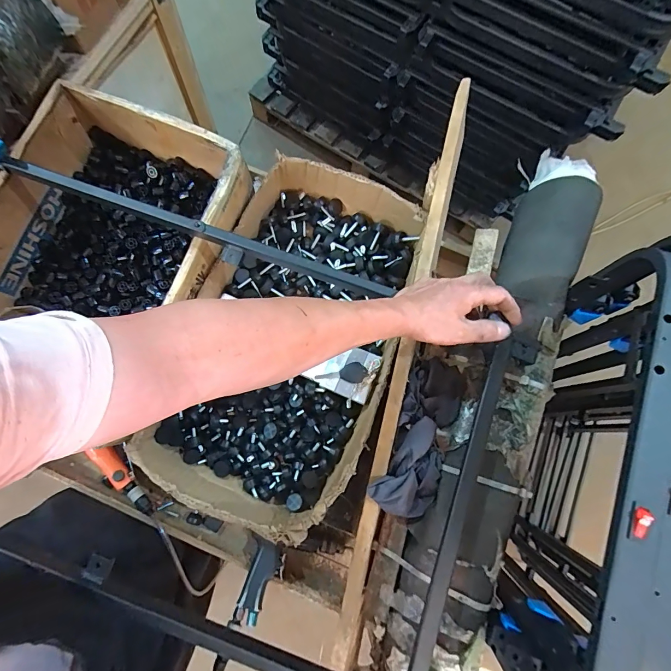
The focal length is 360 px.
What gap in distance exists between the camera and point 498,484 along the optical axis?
1.649 ft

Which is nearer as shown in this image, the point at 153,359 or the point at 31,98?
the point at 153,359

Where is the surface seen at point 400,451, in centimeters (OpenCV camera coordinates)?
(8.7, 16.1, 51.0)

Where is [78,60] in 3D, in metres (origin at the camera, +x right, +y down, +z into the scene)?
(-0.620, -0.660, 0.807)

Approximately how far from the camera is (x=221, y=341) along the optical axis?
1.014 ft

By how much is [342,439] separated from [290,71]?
1284mm

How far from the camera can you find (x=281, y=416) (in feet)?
2.123

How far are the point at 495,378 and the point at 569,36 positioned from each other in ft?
2.771

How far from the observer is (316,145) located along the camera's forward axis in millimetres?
1423

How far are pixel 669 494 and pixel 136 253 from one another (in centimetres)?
79.3

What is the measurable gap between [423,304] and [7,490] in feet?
2.528

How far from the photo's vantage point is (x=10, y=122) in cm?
63.9

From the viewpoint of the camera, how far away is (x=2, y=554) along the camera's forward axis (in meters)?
0.399

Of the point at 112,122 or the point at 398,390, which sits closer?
the point at 398,390

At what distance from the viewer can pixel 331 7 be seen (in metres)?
1.139

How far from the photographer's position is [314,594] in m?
0.646

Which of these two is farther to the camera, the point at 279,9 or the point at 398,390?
the point at 279,9

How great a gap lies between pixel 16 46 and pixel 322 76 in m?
0.886

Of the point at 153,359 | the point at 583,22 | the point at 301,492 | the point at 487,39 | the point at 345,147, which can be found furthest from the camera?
the point at 345,147

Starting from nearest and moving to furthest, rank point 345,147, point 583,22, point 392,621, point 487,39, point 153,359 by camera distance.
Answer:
point 153,359
point 392,621
point 583,22
point 487,39
point 345,147

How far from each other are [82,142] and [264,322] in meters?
0.651

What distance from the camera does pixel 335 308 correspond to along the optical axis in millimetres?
392

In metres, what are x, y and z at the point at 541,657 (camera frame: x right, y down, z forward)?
(0.214, 0.339, 0.401)
